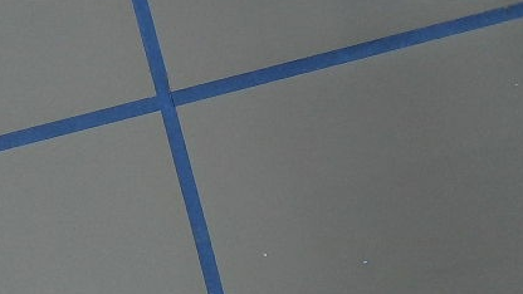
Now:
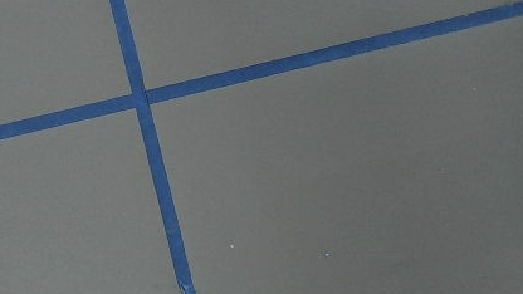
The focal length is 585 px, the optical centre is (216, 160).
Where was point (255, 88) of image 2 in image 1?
[286, 87]
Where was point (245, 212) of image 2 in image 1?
[278, 219]
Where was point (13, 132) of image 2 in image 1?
[31, 138]
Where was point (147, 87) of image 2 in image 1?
[173, 88]
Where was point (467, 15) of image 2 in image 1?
[506, 7]
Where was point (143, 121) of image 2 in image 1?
[169, 124]
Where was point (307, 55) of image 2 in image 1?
[340, 52]
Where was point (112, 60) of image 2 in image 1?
[135, 61]
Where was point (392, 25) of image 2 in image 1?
[429, 19]
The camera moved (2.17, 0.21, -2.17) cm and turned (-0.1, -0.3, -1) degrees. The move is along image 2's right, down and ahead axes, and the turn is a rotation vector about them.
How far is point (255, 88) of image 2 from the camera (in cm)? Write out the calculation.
Same point in image 1: (286, 87)
Lens distortion: small
Without the rotation = (286, 87) rotated by (0.1, 0.3, 1) degrees = (290, 87)
Shift in x = 290 − 255 = 35 px
Pixels from centre = 290 − 216 = 74 px
Depth = (focal length × move right − pixels from centre × move ahead) / shift = (585 × 2.17 − 74 × (-2.17)) / 35 = (1269.45 − (-160.58)) / 35 = 1430.03 / 35 = 40.9 cm
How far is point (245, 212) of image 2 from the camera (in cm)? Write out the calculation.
Same point in image 1: (278, 219)
Lens distortion: small
Without the rotation = (278, 219) rotated by (0.1, 0.3, 1) degrees = (280, 219)
Shift in x = 280 − 245 = 35 px
Pixels from centre = 280 − 216 = 64 px
Depth = (focal length × move right − pixels from centre × move ahead) / shift = (585 × 2.17 − 64 × (-2.17)) / 35 = (1269.45 − (-138.88)) / 35 = 1408.33 / 35 = 40.2 cm
